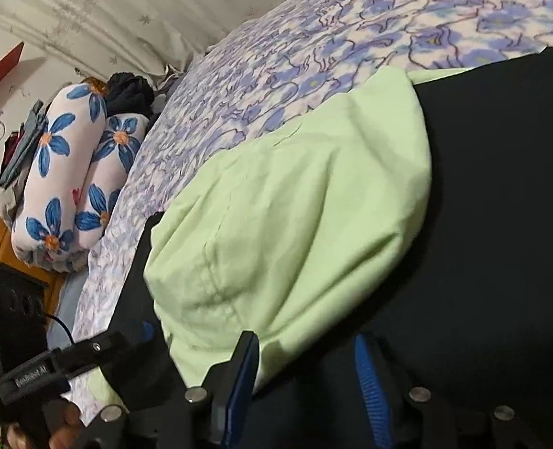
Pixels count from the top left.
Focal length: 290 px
- Does the spot at [518, 404] appear closer to the camera than the spot at [401, 232] in this picture? Write 1 for yes and 0 for no.
- 1
